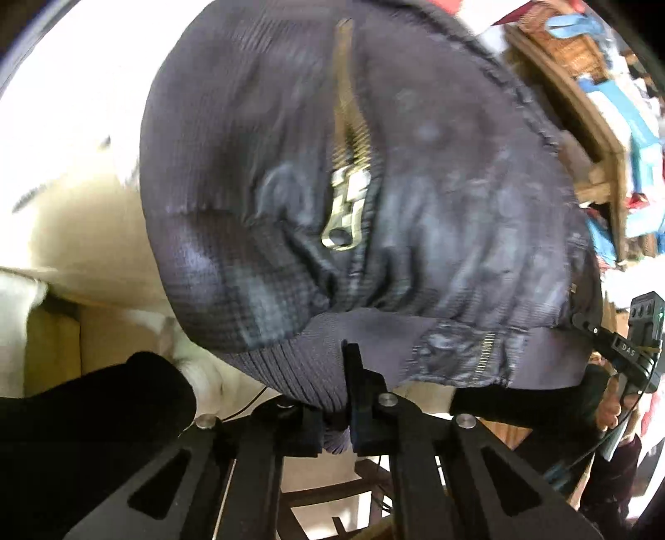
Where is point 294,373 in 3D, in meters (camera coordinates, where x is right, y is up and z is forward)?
(-0.012, -0.029, 0.080)

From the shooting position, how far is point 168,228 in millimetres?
63

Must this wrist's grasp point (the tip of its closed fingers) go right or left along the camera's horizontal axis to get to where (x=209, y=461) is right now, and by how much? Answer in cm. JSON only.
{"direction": "left", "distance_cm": 3.2}

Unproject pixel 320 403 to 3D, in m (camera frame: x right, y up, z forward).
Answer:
(-0.004, -0.039, 0.078)

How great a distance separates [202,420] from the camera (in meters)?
0.06

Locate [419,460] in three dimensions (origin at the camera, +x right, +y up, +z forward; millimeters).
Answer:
(22, -44, 50)

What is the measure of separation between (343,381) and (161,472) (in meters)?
0.07

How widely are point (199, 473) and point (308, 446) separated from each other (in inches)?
1.26

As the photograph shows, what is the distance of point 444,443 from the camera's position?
2.42 inches

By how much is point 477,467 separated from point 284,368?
0.07m

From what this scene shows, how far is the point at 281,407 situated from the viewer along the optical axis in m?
0.07

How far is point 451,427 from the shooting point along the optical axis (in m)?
0.06

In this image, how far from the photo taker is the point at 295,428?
0.07m

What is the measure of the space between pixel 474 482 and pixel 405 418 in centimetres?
3.0

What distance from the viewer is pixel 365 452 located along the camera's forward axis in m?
0.06

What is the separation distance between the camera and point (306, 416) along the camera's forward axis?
73mm

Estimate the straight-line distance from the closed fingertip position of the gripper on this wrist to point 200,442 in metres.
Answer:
0.09

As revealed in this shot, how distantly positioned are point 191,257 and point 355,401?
66 mm

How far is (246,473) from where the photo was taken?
0.04 metres

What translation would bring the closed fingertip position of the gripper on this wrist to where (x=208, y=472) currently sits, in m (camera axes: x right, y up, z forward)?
(-0.031, -0.013, -0.084)
